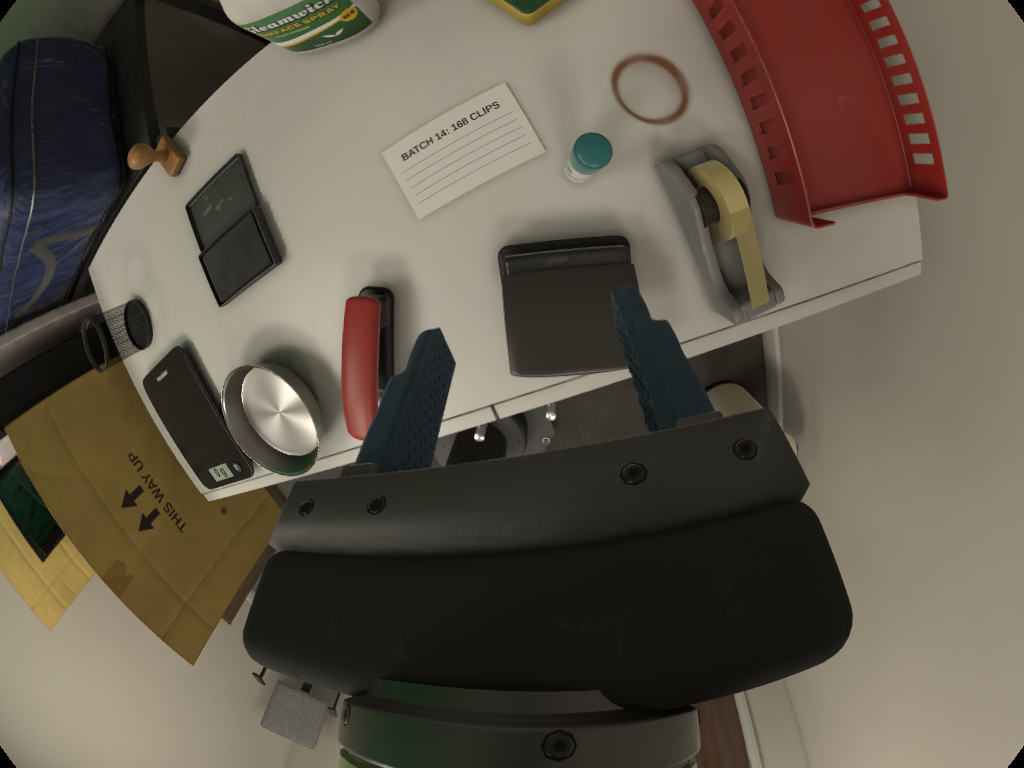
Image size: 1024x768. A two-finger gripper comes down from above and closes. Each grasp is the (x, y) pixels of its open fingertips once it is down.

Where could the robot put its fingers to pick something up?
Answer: [[145, 141], [154, 173]]

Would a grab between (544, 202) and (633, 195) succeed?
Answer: No

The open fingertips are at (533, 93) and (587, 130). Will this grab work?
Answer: No

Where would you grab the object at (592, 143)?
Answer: [[560, 138], [613, 177]]

